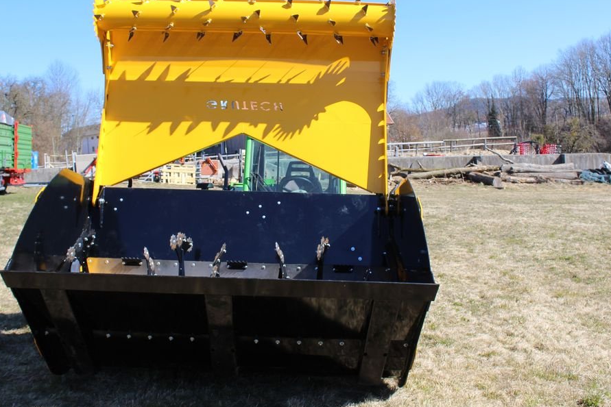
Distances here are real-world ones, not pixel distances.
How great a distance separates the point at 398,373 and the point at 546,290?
332 cm

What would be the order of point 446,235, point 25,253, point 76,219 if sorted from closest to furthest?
point 25,253 < point 76,219 < point 446,235

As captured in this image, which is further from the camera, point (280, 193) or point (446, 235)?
point (446, 235)

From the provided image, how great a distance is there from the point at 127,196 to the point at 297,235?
1.19 m

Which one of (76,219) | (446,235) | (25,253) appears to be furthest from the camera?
(446,235)

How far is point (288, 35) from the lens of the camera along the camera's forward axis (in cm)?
408

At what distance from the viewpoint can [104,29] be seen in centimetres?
381

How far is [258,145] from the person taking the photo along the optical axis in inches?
218

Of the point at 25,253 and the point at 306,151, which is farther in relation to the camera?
the point at 306,151

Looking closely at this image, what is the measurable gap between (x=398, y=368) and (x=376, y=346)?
450 millimetres

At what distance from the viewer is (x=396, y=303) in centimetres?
285

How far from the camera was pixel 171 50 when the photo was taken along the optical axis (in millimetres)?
4059

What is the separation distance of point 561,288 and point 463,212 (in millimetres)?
7378

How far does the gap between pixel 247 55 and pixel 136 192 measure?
4.06 ft

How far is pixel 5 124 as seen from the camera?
16.9 metres

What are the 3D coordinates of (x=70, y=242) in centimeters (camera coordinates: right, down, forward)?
(-147, 24, 361)

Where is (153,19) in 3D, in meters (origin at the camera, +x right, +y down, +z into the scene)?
(-1.00, -1.21, 3.76)

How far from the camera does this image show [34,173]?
27690mm

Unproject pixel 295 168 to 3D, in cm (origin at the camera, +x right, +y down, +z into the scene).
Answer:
(-10, -32, 535)

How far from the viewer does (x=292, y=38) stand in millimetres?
4097

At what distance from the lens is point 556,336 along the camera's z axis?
479 centimetres

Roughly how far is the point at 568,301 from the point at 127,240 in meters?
4.28
